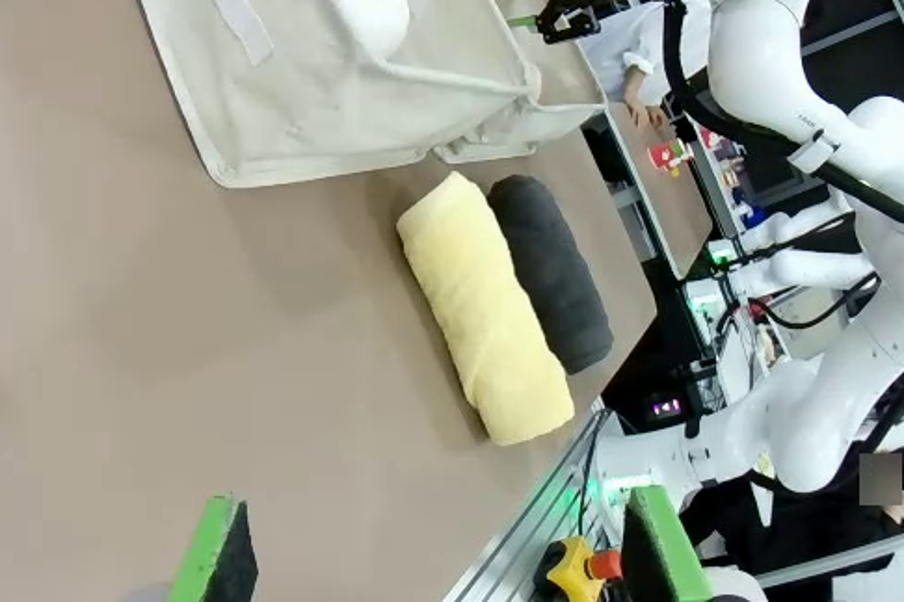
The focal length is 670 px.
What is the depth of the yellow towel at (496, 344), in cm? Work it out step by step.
Real size ≈ 20.9 cm
Endpoints: (429, 194), (537, 433)
Size in the image = sqrt((537 - 429)^2 + (433 - 194)^2) = 262 px
Distance from the camera = focal length * real size / size in the image = 670 * 20.9 / 262 = 53.4 cm
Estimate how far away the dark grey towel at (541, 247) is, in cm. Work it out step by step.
Real size ≈ 20.9 cm
Endpoints: (509, 177), (594, 363)
Size in the image = sqrt((594 - 509)^2 + (363 - 177)^2) = 205 px
Distance from the camera = focal length * real size / size in the image = 670 * 20.9 / 205 = 68.3 cm
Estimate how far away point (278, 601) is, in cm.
34.5
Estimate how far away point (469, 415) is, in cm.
56.0
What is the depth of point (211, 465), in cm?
34.3
